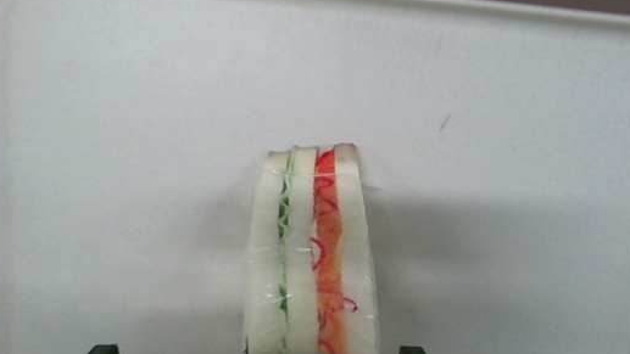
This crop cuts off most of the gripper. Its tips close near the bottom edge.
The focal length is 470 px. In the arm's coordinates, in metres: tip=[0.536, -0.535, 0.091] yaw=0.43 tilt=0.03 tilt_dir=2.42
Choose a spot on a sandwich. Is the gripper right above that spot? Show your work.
Sandwich: pixel (310, 307)
Spot straight below the gripper: (263, 351)
Offset right in the picture ~ 0.017 m
Offset up in the picture ~ 0.014 m
Picture right, in the arm's axes = (cos(yaw), sin(yaw)) = (cos(0.43), sin(0.43)) = (0.909, 0.417)
Picture up, in the arm's axes = (-sin(yaw), cos(yaw)) = (-0.417, 0.909)
Move = offset right * picture right + offset up * picture up = 0.017 * (0.909, 0.417) + 0.014 * (-0.417, 0.909) = (0.010, 0.020) m
Goal = tip + move = (0.536, -0.535) + (0.010, 0.020) = (0.546, -0.515) m
Distance to move = sqrt(0.010**2 + 0.020**2) = 0.022 m
Lined up (within 0.02 m)? 0.022 >= 0.02, so no
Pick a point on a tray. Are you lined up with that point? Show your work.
Tray: pixel (89, 147)
Spot straight below the gripper: (263, 351)
Offset right in the picture ~ -0.095 m
Offset up in the picture ~ 0.070 m
Picture right, in the arm's axes = (cos(yaw), sin(yaw)) = (cos(0.43), sin(0.43)) = (0.909, 0.417)
Picture up, in the arm's axes = (-sin(yaw), cos(yaw)) = (-0.417, 0.909)
Move = offset right * picture right + offset up * picture up = -0.095 * (0.909, 0.417) + 0.070 * (-0.417, 0.909) = (-0.116, 0.024) m
Goal = tip + move = (0.536, -0.535) + (-0.116, 0.024) = (0.420, -0.511) m
Distance to move = sqrt((-0.116)**2 + 0.024**2) = 0.118 m
Lined up (within 0.02 m)? 0.118 >= 0.02, so no
